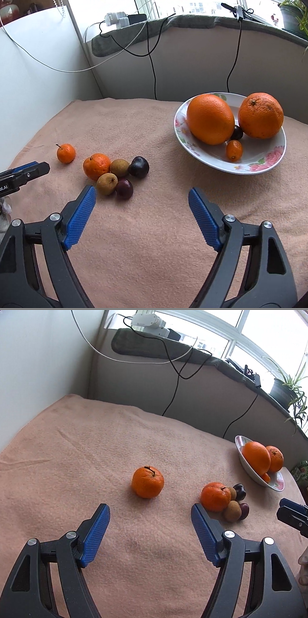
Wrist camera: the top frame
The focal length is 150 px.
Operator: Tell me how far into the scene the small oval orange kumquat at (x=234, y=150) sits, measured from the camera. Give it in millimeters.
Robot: 164 millimeters
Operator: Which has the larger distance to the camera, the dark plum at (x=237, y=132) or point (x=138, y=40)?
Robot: point (x=138, y=40)
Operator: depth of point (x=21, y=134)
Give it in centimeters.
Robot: 28.6 centimeters
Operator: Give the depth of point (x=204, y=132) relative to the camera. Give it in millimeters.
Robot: 174 millimeters
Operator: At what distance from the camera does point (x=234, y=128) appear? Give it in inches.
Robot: 6.6 inches
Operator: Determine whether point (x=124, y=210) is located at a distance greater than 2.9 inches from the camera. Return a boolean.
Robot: true
